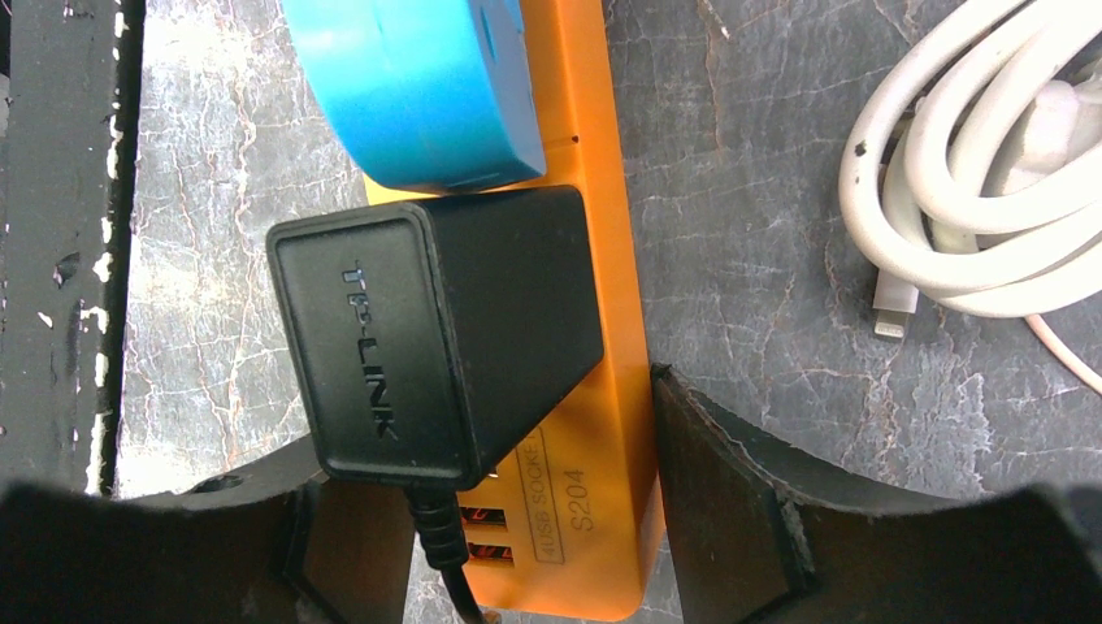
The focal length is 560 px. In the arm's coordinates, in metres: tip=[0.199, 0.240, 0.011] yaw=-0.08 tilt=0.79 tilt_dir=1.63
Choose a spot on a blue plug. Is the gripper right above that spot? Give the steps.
Blue plug: pixel (416, 85)
Where the gripper would land: (542, 377)
Error right in the picture ~ 0.002 m
Error up in the picture ~ 0.048 m
Picture right, in the arm's axes = (cos(yaw), sin(yaw)) = (cos(-0.08), sin(-0.08)) = (0.997, -0.080)
Picture up, in the arm's axes = (-sin(yaw), cos(yaw)) = (0.080, 0.997)
Move = error right * picture right + error up * picture up = 0.002 * (0.997, -0.080) + 0.048 * (0.080, 0.997) = (0.006, 0.048) m
New position = tip + move = (0.199, 0.240) + (0.006, 0.048) = (0.205, 0.288) m
Length of the move = sqrt(0.006**2 + 0.048**2) = 0.048 m
Lined up (within 0.02 m)? 0.048 >= 0.02, so no
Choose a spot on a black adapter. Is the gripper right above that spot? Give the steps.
Black adapter: pixel (429, 325)
Where the gripper would land: (542, 377)
Error right in the picture ~ 0.000 m
Error up in the picture ~ 0.025 m
Picture right, in the arm's axes = (cos(yaw), sin(yaw)) = (cos(-0.08), sin(-0.08)) = (0.997, -0.080)
Picture up, in the arm's axes = (-sin(yaw), cos(yaw)) = (0.080, 0.997)
Move = error right * picture right + error up * picture up = 0.000 * (0.997, -0.080) + 0.025 * (0.080, 0.997) = (0.002, 0.025) m
New position = tip + move = (0.199, 0.240) + (0.002, 0.025) = (0.201, 0.265) m
Length of the move = sqrt(0.002**2 + 0.025**2) = 0.025 m
Lined up (within 0.02 m)? 0.025 >= 0.02, so no
